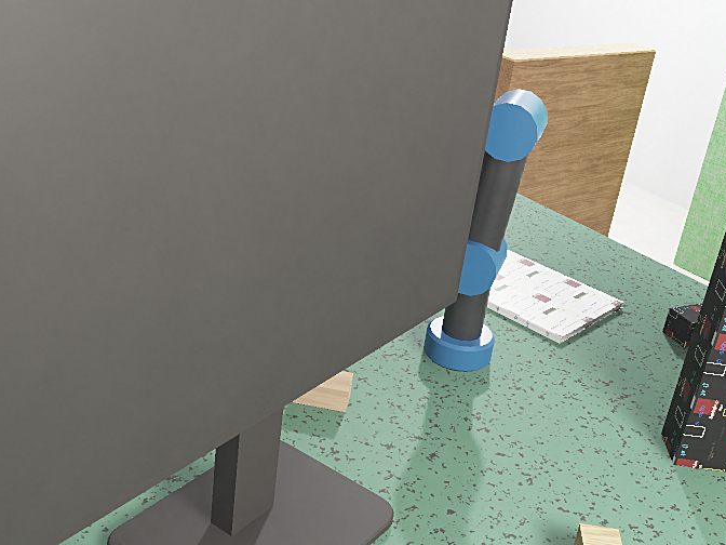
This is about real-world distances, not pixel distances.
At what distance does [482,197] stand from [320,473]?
1.172ft

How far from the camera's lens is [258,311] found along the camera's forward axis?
706 mm

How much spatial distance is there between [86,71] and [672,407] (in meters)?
0.765

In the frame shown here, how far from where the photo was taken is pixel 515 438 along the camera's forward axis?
39.83 inches

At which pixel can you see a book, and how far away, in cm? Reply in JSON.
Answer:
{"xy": [547, 300], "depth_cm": 130.6}

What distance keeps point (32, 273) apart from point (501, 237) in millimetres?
652

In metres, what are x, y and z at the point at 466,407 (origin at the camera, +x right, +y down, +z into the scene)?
(0.117, 0.152, 1.055)

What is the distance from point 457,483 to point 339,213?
333 millimetres

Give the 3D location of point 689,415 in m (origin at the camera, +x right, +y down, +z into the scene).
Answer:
(0.343, 0.150, 0.974)

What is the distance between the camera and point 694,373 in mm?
977

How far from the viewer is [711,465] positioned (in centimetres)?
99.9

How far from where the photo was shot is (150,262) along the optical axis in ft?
1.937

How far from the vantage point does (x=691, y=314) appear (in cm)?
125.6

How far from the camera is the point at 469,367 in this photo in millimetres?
1117

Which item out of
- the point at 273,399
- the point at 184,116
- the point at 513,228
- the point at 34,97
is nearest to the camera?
the point at 34,97

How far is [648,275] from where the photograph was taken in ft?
4.763

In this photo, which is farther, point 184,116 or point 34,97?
point 184,116

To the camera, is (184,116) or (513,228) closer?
(184,116)
